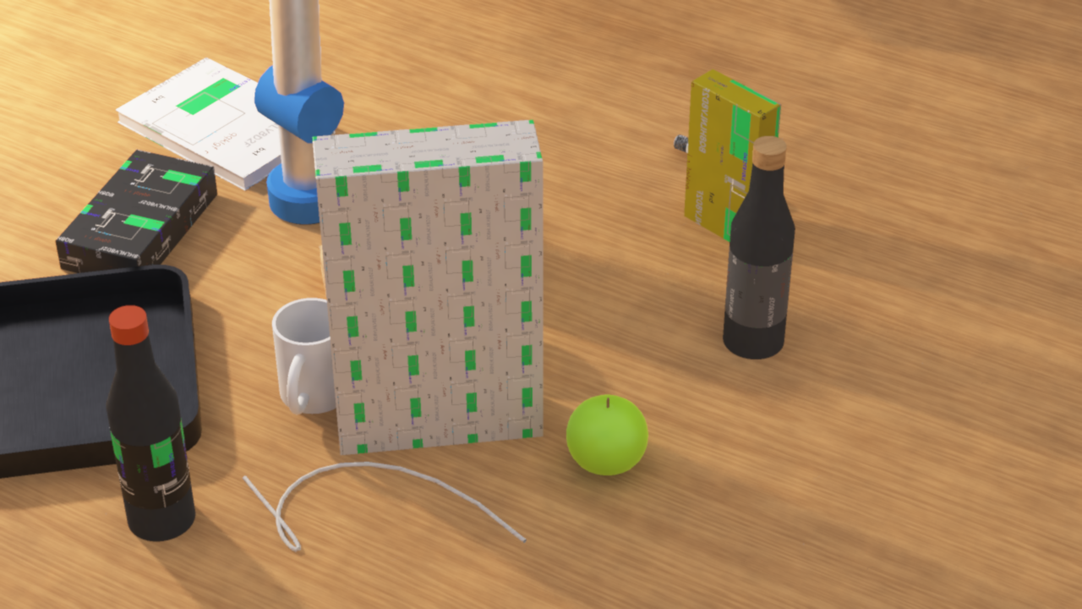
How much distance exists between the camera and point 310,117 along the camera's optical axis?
205.9cm

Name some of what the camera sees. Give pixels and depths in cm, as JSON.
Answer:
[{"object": "bottle", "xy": [760, 259], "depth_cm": 189.6}]

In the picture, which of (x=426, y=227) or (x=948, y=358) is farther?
(x=948, y=358)

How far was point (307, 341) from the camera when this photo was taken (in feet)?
6.37

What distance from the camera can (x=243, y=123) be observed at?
2.25 m

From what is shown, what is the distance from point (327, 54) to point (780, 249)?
2.391ft

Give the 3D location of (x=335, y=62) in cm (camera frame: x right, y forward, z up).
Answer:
(-24.0, 238.0, 28.2)

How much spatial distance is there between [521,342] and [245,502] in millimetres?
285

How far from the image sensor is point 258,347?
6.527 ft

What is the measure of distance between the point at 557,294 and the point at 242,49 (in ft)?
1.92

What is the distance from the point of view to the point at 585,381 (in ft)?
6.40

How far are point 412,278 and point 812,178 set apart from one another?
615 millimetres

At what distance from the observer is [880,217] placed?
7.048 feet

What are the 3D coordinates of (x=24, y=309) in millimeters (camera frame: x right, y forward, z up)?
(-513, 2030, -5)

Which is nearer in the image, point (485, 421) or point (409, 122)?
point (485, 421)

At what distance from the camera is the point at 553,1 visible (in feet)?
8.15

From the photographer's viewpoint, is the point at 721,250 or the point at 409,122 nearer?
the point at 721,250

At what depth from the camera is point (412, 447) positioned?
1.88 m
